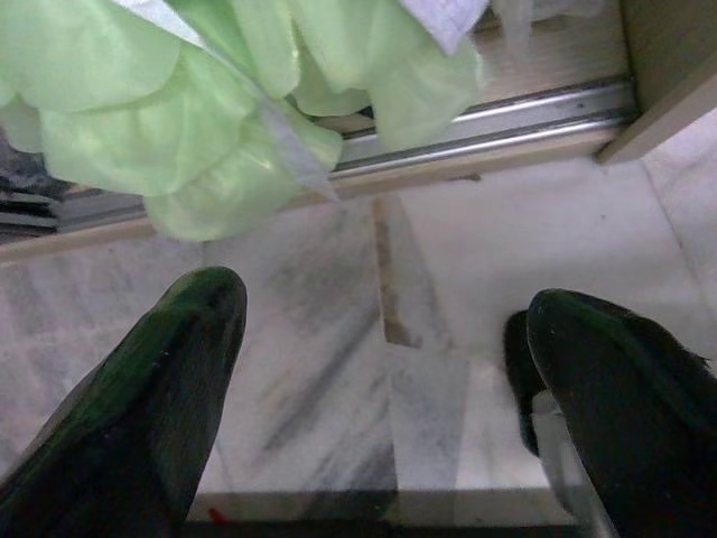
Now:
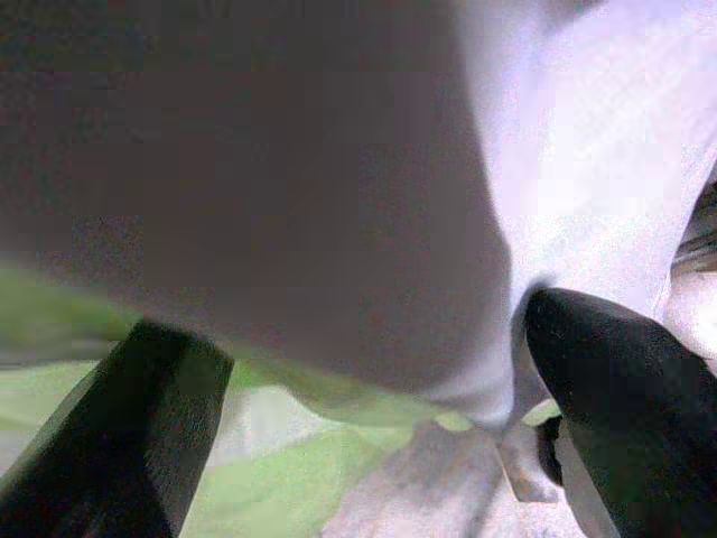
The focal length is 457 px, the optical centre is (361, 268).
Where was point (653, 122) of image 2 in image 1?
out of view
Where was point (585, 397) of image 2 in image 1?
on the gripper
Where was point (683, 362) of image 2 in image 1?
on the gripper
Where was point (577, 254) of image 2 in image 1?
out of view
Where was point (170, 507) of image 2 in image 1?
on the gripper
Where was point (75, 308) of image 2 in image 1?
out of view
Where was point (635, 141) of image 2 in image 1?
out of view
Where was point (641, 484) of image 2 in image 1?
on the gripper
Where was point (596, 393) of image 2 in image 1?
on the gripper
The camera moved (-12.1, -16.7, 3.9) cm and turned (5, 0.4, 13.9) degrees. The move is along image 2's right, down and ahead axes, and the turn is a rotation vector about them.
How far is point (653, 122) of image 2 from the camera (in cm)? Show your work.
Match in image 1: out of view, so can't triangulate
Depth ≈ 10.4 cm
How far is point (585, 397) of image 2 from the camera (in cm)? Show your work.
Match in image 1: it moves with the camera, so can't triangulate
Depth ≈ 7.9 cm
